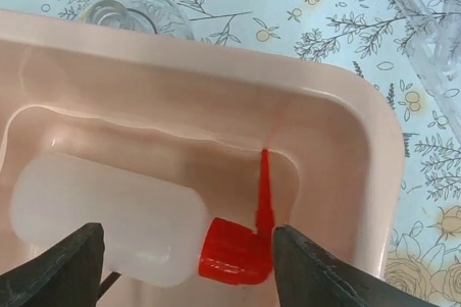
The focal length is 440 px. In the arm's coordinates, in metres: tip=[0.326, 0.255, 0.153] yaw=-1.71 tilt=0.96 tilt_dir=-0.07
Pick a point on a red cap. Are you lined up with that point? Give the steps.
Red cap: at (235, 263)
Going straight down, the gripper lands at: (208, 229)
Gap right in the image ≈ 0.014 m
Gap up in the image ≈ -0.018 m
Image right, in the arm's axes = (cos(yaw), sin(yaw)) = (cos(-1.71), sin(-1.71)) = (-0.139, -0.990)
Image up, in the arm's axes = (-sin(yaw), cos(yaw)) = (0.990, -0.139)
Move = gap right * image right + gap up * image up = 0.014 * (-0.139, -0.990) + (-0.018) * (0.990, -0.139) = (-0.020, -0.011) m
Goal = tip + move = (0.326, 0.255) + (-0.020, -0.011) = (0.306, 0.244) m
Length of the move = sqrt((-0.020)^2 + (-0.011)^2) = 0.023 m
Lined up (within 0.02 m)? 0.023 >= 0.02, so no
